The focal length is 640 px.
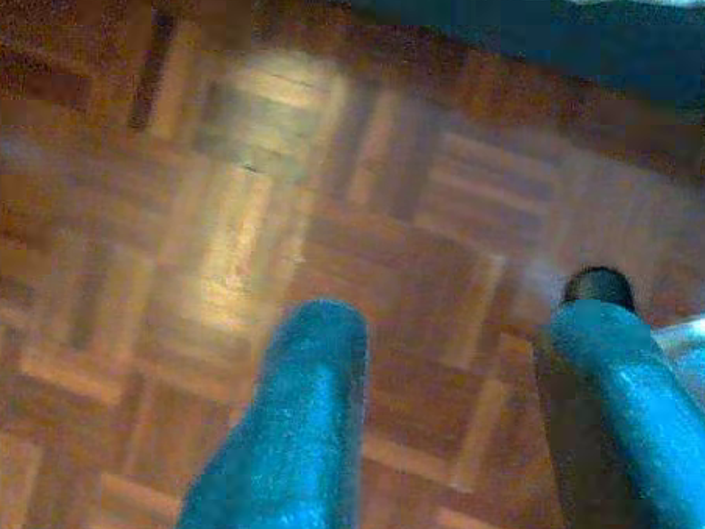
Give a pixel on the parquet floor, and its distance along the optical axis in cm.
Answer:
[122,237], 70.3 cm

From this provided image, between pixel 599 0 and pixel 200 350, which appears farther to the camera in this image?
pixel 200 350

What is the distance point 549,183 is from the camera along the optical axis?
0.63 m

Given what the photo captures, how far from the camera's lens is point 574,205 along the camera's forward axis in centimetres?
62.6

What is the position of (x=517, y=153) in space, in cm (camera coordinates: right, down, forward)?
(16.7, -11.2, 63.3)

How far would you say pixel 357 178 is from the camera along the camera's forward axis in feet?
2.16

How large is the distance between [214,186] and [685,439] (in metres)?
0.66

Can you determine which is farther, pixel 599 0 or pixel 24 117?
pixel 24 117

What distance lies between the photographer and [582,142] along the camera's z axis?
62.2 cm

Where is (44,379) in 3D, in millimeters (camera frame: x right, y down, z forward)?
(-346, 131, 727)

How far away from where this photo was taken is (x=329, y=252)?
66.9 cm

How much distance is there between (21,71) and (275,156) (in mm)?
292

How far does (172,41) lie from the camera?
2.238ft

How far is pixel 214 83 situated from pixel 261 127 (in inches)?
2.63

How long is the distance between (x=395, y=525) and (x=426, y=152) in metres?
0.41

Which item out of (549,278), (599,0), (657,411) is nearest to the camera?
(657,411)

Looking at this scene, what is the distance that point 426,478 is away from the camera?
0.67 m

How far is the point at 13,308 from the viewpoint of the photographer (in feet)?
2.38
